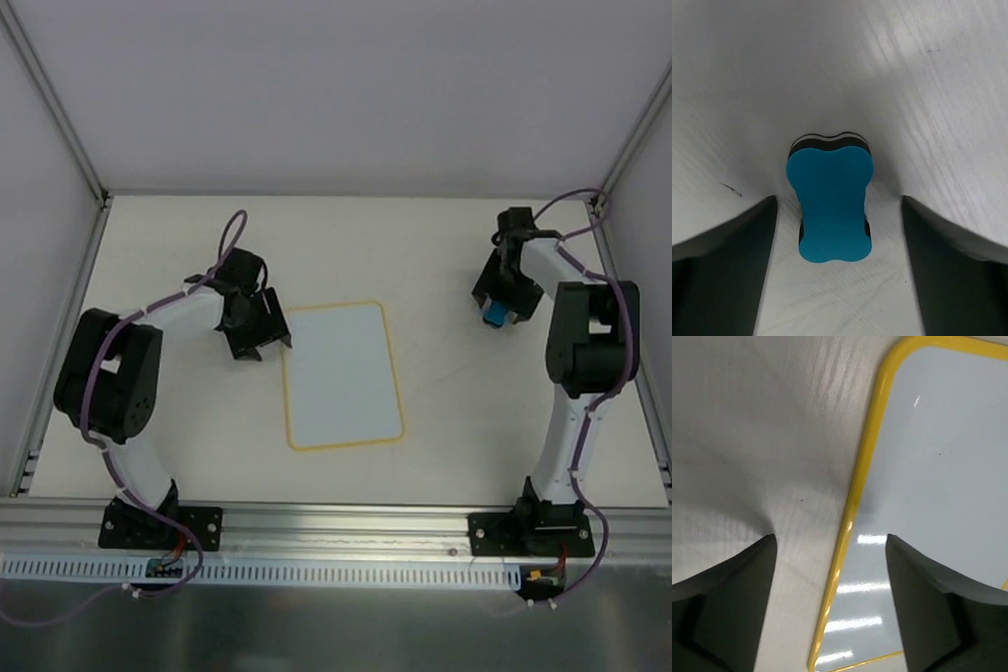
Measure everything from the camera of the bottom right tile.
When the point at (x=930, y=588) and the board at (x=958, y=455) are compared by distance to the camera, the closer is the point at (x=930, y=588).
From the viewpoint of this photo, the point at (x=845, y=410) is 13 centimetres away.
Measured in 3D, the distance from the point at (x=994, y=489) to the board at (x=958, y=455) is 5 centimetres.
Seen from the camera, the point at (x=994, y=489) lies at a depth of 19 centimetres.
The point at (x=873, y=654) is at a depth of 30 centimetres.
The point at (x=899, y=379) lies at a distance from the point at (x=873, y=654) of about 28 centimetres.
